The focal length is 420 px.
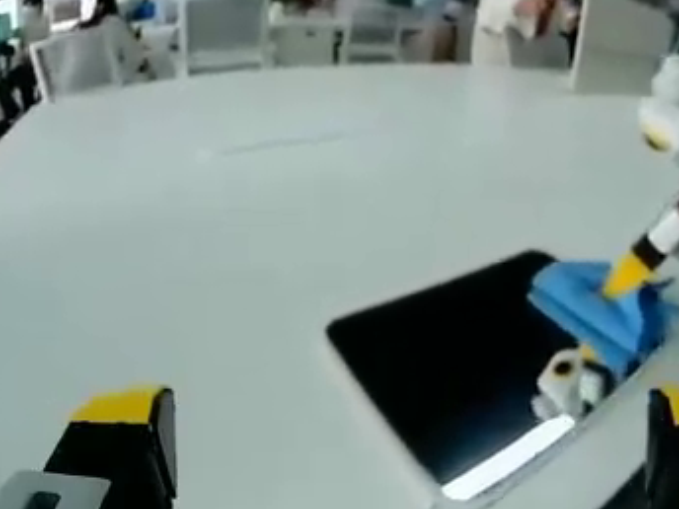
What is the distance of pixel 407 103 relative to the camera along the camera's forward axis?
0.83 m

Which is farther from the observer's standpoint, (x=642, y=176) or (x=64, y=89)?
(x=64, y=89)

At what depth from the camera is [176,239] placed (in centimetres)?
39.6

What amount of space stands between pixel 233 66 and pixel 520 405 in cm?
209.3

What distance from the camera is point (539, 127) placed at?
2.450 feet

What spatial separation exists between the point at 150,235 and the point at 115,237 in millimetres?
42

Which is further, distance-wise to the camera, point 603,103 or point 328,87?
point 603,103

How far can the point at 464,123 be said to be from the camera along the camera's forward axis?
2.414 ft

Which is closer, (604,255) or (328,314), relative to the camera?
(328,314)

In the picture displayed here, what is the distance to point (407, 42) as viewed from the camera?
10.155 ft

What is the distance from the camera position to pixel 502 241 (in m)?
0.40

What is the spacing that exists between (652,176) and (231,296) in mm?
682

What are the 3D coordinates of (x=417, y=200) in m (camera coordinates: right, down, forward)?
(0.089, -0.062, 0.471)

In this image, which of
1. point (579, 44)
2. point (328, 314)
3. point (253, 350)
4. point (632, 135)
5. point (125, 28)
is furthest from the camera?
point (125, 28)

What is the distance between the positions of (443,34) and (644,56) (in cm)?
241.0

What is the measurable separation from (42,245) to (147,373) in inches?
9.47

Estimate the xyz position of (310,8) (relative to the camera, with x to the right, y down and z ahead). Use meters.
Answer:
(-0.287, -1.957, 2.971)

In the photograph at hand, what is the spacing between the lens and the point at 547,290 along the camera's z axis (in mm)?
312

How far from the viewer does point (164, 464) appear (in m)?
0.09

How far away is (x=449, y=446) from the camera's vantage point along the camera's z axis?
0.22 metres

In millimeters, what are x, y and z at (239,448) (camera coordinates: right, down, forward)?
(-60, 113, 221)

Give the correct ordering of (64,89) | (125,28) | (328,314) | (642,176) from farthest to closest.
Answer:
(125,28) > (64,89) > (642,176) > (328,314)

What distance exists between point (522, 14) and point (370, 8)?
72.00 inches
